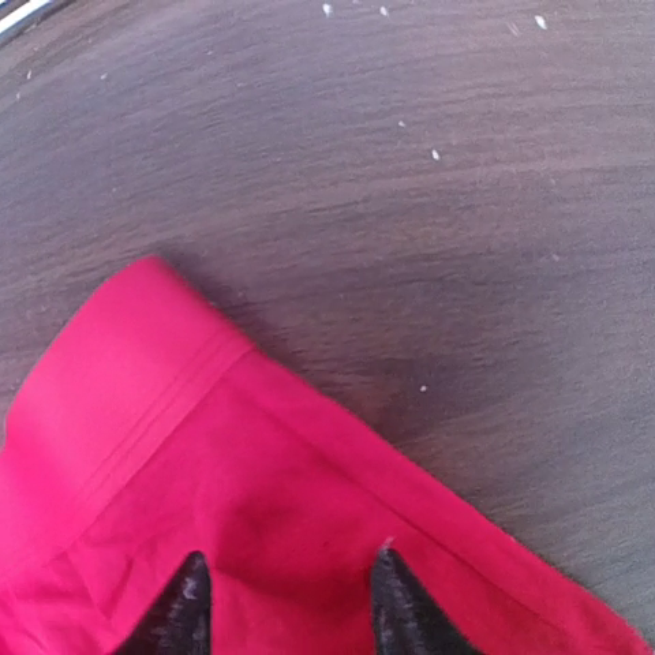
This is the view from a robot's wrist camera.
Q: What tool-frame translation puts the tip on the underwear (mm)? Leave out the unit. Use signs: + is right and down and forward.
A: [-30, -21, +21]
